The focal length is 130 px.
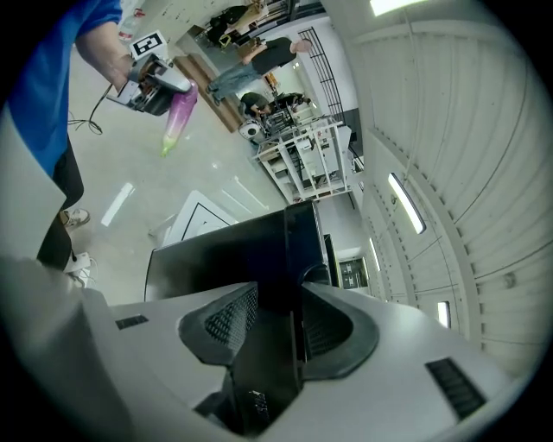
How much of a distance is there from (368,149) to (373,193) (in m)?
1.410

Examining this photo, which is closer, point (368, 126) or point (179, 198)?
point (179, 198)

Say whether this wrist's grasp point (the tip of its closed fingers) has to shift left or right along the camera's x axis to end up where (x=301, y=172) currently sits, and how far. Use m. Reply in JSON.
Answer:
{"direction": "right", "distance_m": 1.045}

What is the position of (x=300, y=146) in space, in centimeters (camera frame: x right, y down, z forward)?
(45.6, -157.0, 254.6)

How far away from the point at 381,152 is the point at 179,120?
373.7 centimetres

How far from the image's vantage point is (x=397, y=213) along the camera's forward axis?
2.521 metres

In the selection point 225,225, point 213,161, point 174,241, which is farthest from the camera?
point 213,161

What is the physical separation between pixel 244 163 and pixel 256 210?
6.341 feet

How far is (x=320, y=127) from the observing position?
210.2 cm

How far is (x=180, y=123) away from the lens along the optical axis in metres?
0.178

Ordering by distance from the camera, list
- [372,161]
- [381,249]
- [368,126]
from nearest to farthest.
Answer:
1. [368,126]
2. [372,161]
3. [381,249]

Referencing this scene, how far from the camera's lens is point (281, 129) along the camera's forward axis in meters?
4.090

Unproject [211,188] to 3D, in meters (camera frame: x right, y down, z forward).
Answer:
(-0.911, -0.422, 1.620)

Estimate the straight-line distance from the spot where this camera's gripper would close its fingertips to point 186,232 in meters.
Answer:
0.489

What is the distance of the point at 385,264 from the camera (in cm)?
368.4

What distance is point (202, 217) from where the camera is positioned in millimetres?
531

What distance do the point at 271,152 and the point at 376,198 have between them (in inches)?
131.40

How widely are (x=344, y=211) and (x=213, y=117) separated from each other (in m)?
5.725

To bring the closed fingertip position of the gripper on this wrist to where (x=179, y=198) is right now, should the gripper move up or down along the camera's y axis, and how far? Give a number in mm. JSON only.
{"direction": "up", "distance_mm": 280}

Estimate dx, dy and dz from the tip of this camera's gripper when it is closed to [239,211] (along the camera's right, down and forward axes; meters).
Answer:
(-0.289, -0.120, 0.856)

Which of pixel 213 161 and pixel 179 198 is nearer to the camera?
pixel 179 198

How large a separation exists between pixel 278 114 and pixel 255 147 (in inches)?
99.00

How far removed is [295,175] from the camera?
3456mm

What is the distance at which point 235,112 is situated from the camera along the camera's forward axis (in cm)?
208.3

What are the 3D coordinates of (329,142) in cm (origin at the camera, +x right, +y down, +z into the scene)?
(109.1, -165.7, 246.3)

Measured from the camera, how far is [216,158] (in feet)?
5.845

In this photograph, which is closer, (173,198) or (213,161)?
(173,198)
